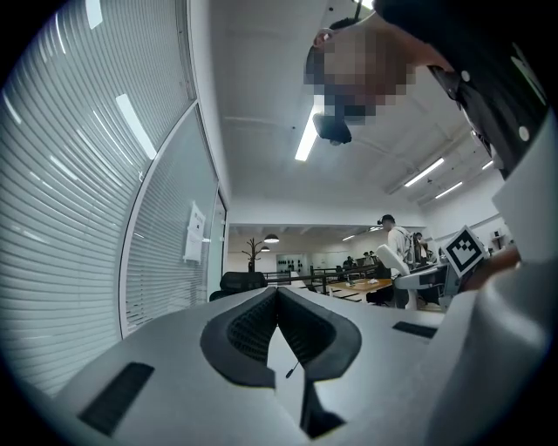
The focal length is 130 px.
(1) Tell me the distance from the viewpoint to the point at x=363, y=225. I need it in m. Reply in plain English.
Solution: Approximately 3.20 metres.
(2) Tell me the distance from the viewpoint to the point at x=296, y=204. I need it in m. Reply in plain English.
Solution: Approximately 3.06 metres.
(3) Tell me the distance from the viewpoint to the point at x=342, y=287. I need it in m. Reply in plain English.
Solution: Approximately 2.05 metres.
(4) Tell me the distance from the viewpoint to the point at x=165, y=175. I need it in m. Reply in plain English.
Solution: Approximately 0.59 metres.
